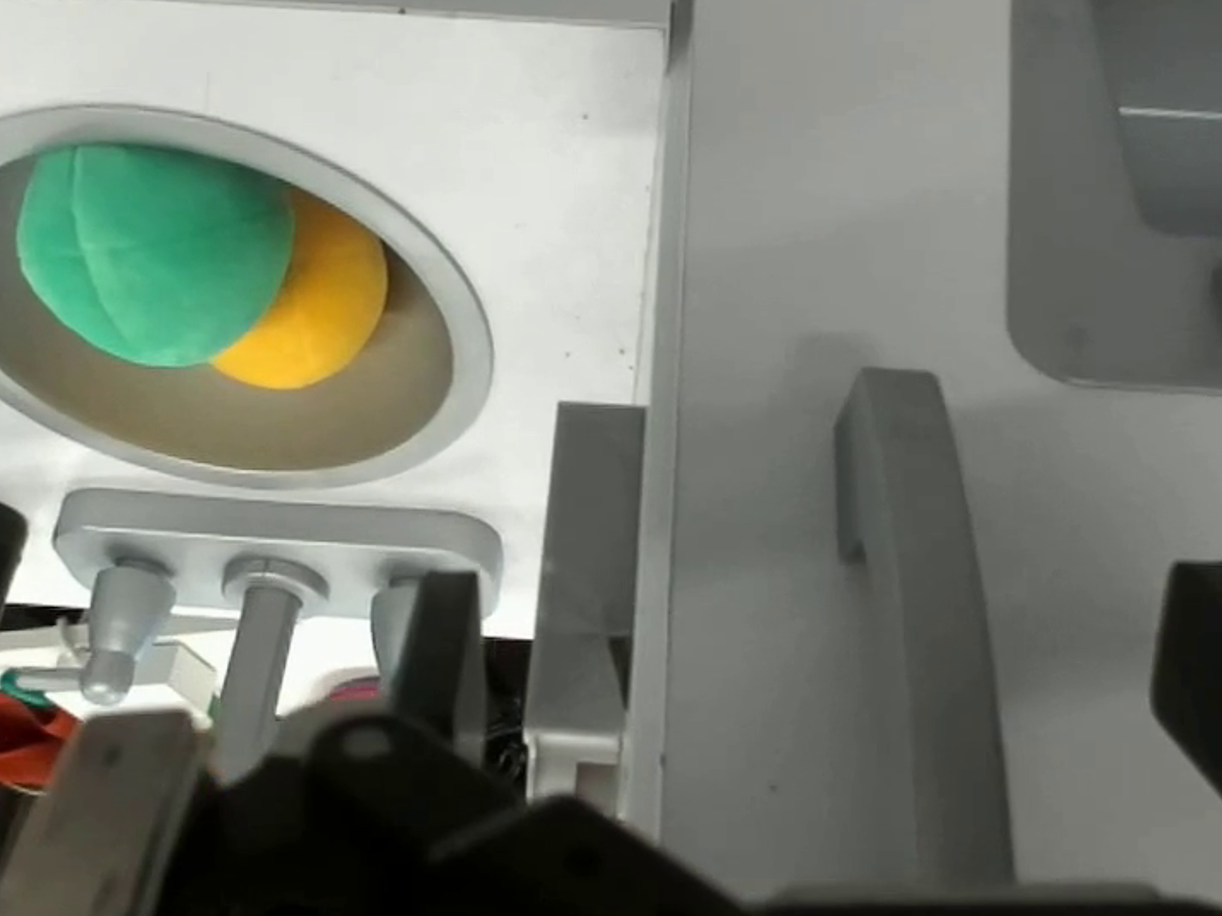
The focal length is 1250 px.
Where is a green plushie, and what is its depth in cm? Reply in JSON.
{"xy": [151, 223], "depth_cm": 29.8}
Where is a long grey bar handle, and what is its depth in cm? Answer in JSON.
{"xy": [903, 496], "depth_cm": 17.8}
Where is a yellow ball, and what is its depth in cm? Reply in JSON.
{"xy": [310, 334], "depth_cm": 36.2}
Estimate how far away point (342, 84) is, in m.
0.28
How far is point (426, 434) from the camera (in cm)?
39.1
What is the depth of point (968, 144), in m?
0.25
